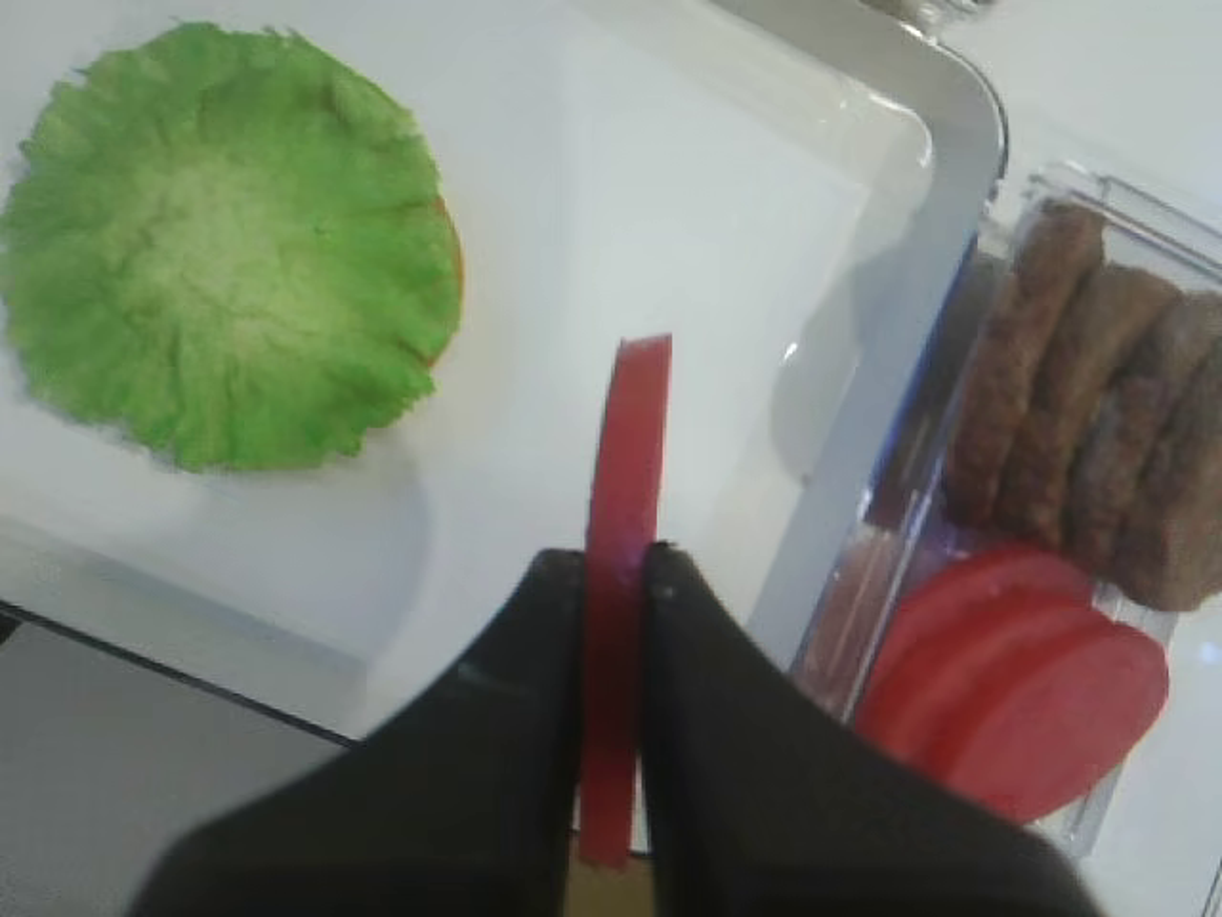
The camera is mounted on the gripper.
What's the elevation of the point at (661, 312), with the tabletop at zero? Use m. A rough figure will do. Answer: 0.00
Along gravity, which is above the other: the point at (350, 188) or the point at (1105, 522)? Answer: point at (1105, 522)
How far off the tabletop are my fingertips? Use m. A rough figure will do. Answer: 0.16
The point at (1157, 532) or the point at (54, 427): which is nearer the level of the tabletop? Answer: point at (54, 427)
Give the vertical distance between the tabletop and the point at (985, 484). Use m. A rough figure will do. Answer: 0.06
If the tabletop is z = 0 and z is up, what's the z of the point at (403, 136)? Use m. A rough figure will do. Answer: 0.02
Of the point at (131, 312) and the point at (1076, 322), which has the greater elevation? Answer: point at (1076, 322)
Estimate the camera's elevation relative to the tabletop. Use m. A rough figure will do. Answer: 0.28
